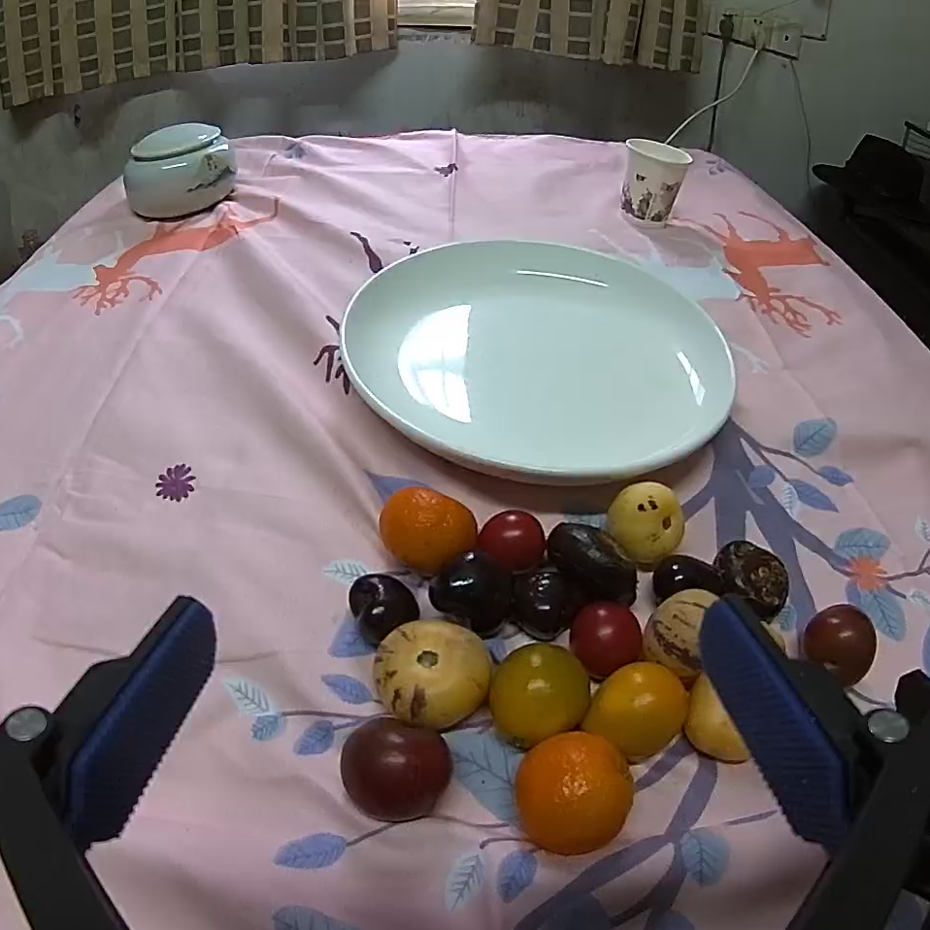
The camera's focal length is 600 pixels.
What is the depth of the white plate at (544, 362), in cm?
37.9
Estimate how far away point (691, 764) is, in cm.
20.3
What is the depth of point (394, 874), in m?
0.168
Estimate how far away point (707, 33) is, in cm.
102.4
